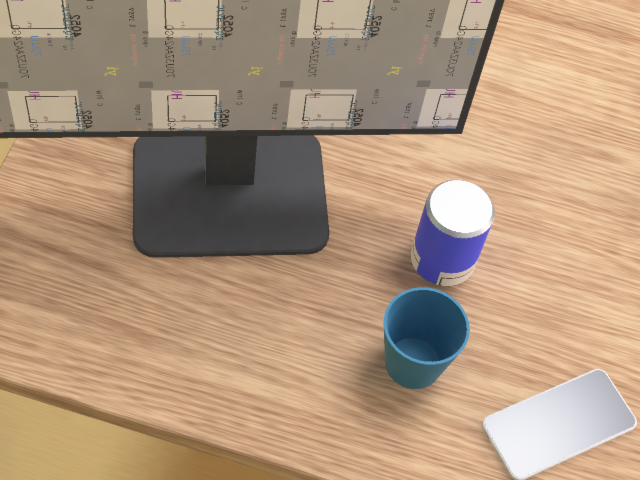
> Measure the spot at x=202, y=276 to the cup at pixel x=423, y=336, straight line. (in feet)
0.8 feet
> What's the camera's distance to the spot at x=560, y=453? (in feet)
3.9 feet
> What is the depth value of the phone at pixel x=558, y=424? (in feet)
4.0 feet
